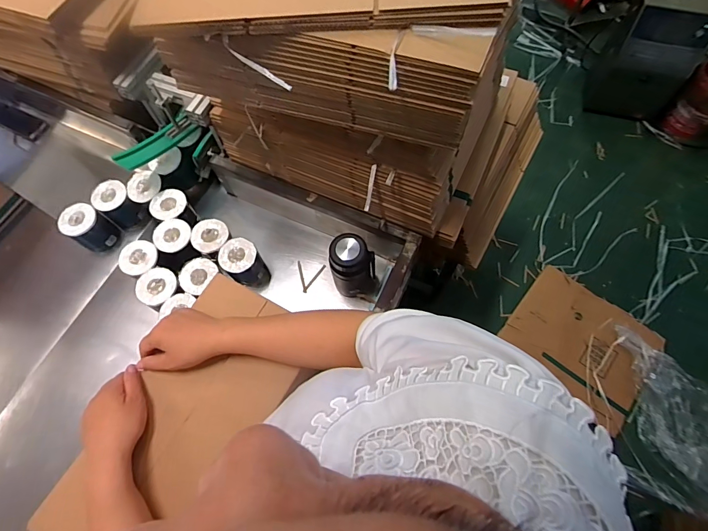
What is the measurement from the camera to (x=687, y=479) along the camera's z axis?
1.988 metres

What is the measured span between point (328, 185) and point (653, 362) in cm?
211.2

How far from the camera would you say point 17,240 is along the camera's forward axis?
3.652 ft

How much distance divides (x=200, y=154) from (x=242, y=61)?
1.548 feet

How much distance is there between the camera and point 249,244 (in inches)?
38.66

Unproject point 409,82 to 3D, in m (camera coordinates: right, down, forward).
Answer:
(0.084, -0.278, 0.586)

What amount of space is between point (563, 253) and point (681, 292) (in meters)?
0.490

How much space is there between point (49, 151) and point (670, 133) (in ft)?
8.069

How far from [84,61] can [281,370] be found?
923 millimetres

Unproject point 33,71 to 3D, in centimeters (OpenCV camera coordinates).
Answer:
(-87.2, -52.9, 105.0)

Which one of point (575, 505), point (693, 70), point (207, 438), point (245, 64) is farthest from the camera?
point (693, 70)

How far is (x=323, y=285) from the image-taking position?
3.437ft

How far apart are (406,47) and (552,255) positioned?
155.0 cm

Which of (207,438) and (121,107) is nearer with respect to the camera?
(207,438)

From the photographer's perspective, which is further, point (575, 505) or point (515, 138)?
point (515, 138)

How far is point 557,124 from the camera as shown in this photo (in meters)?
1.923

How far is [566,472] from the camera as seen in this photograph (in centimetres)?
20.2

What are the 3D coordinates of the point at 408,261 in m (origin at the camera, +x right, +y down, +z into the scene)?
(0.126, -0.010, 0.899)

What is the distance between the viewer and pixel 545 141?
1.928 m

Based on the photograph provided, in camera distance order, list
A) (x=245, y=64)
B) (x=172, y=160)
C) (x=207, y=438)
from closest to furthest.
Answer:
1. (x=207, y=438)
2. (x=245, y=64)
3. (x=172, y=160)

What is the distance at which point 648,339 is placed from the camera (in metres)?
2.007

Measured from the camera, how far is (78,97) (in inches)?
42.98
